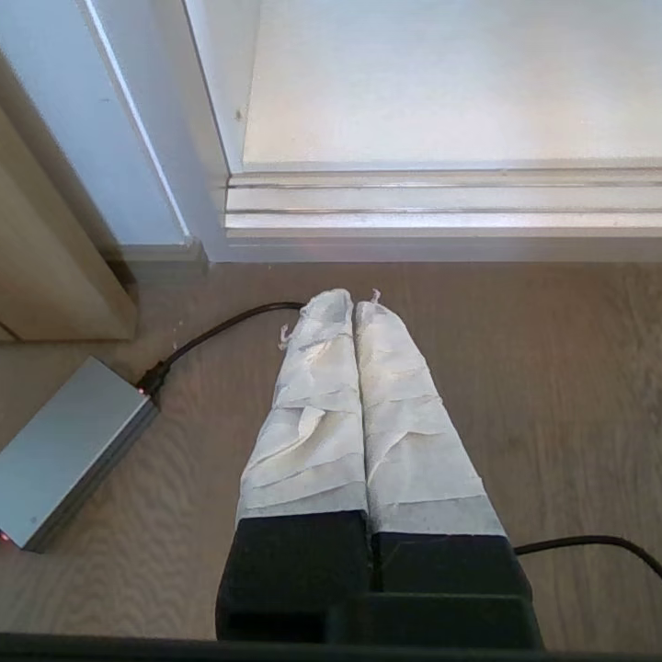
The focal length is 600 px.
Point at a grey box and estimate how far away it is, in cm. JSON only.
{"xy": [54, 462], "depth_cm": 67.1}
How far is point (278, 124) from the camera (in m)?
0.84
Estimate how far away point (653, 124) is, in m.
0.79
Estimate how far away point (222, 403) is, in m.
0.75
